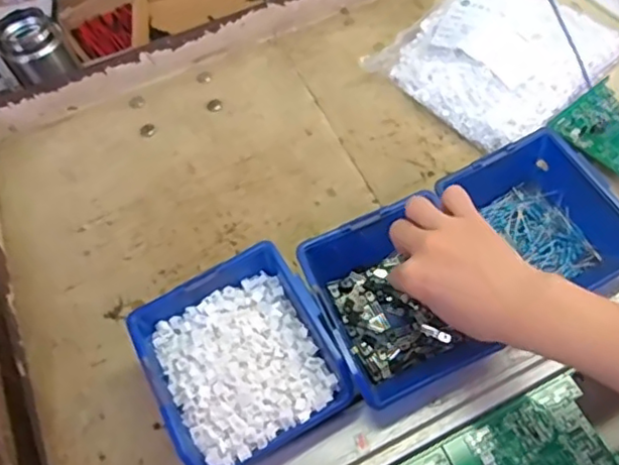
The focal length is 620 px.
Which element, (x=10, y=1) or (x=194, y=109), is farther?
(x=10, y=1)

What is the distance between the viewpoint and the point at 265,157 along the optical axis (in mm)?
599

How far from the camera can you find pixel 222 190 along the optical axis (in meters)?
0.586

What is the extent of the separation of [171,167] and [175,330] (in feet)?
0.610

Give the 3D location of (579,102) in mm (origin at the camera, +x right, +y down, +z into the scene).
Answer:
(259, -125, 568)

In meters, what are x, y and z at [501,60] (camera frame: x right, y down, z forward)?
(0.184, -0.165, 0.572)

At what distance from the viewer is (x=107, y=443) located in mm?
492

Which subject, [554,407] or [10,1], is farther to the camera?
[10,1]

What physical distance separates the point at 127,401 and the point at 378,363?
19.2 centimetres

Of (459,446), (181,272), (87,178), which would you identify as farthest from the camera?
(87,178)

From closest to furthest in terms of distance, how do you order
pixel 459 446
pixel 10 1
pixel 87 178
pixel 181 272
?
pixel 459 446 < pixel 181 272 < pixel 87 178 < pixel 10 1

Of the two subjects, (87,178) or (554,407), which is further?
(87,178)

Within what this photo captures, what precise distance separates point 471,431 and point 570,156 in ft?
0.753

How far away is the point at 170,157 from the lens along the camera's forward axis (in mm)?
611

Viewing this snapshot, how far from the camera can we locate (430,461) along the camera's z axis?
1.453 ft

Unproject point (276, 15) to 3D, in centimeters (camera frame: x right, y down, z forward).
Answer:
(-3.5, -23.2, 66.1)

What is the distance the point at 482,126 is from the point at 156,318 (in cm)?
32.4

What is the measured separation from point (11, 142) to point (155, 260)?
0.705ft

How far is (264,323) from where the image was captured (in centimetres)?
47.2

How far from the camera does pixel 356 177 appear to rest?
1.891 ft

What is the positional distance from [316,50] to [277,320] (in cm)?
32.3

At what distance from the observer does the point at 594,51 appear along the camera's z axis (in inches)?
22.93

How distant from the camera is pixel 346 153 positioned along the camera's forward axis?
0.591 meters
